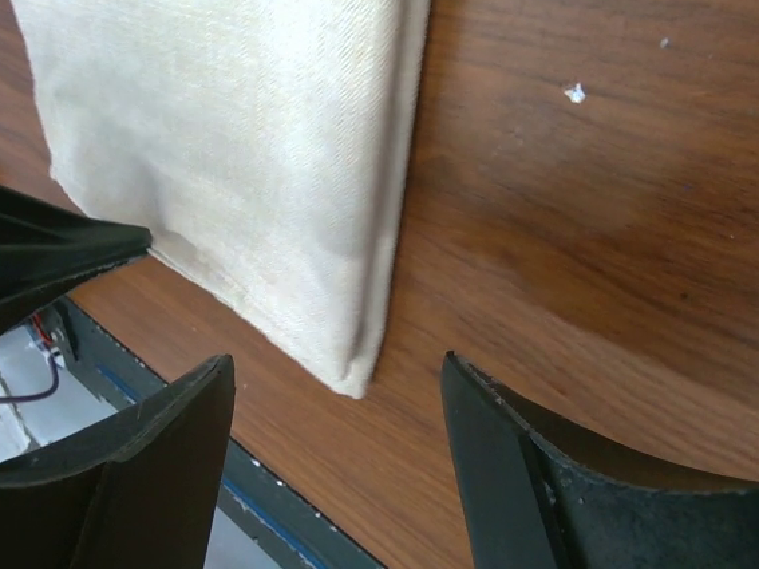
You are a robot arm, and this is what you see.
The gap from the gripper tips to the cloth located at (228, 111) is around 118 mm.
